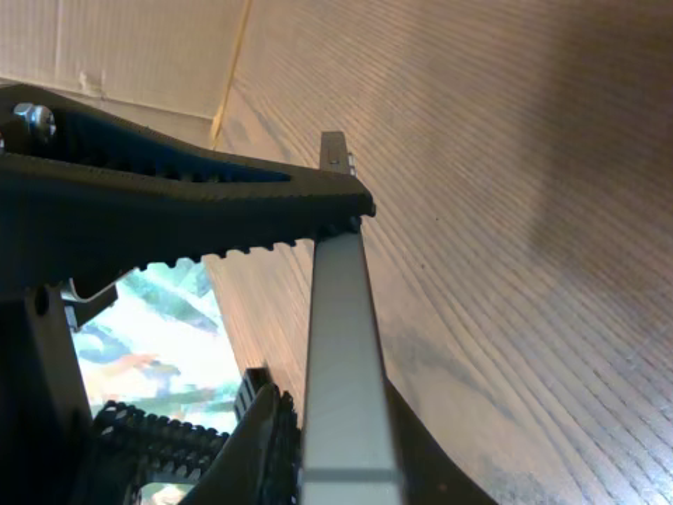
the surface at (248, 56) range from camera: 0.575 m
camera-to-surface at (560, 263) distance: 0.205 m
the surface at (457, 279) depth: 0.254 m
range to the surface at (164, 82): 0.610 m
the surface at (164, 82) ↔ the surface at (0, 306) distance: 0.594 m
